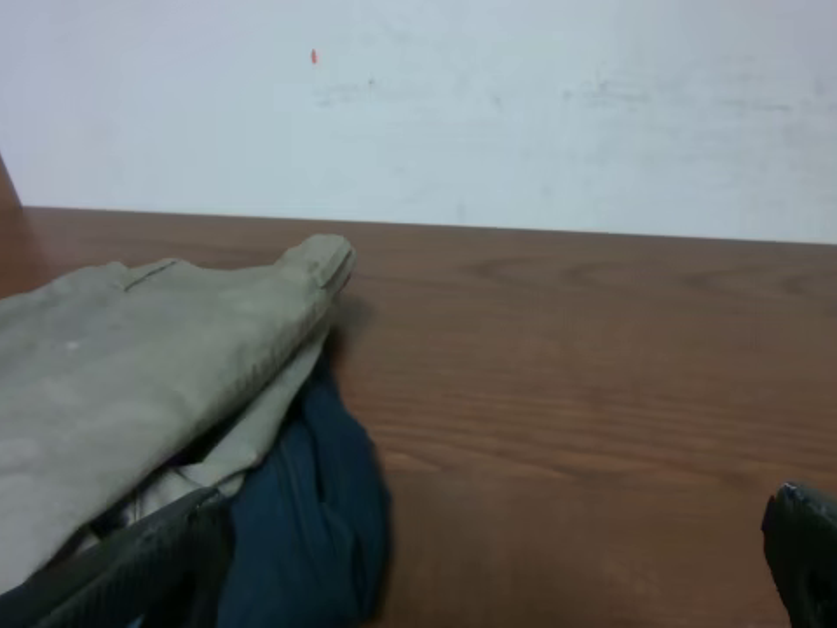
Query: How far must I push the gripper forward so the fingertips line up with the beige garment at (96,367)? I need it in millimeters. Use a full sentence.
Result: The forward distance from the fingertips along the gripper's axis to the beige garment at (96,367) is 148 mm.
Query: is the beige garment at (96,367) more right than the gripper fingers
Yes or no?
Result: no
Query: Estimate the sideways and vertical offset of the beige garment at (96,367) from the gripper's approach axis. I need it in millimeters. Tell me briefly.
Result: Go 184 mm to the left and 62 mm down.
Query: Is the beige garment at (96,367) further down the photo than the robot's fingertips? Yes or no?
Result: No.
